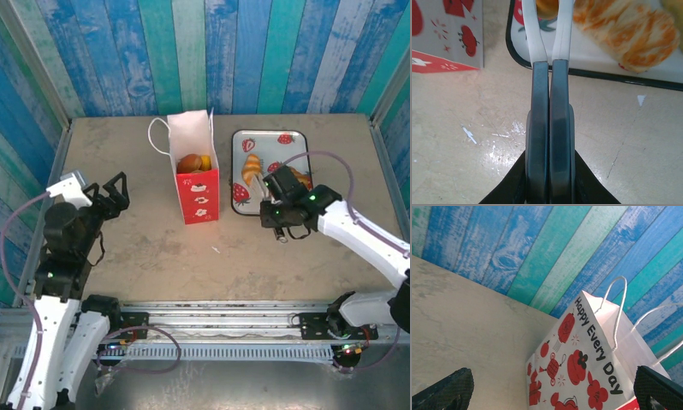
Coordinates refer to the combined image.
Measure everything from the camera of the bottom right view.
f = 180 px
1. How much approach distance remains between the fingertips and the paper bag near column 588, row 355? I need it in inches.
6.0
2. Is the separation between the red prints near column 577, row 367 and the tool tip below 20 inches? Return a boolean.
true
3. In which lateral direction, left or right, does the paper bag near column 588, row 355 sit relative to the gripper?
right
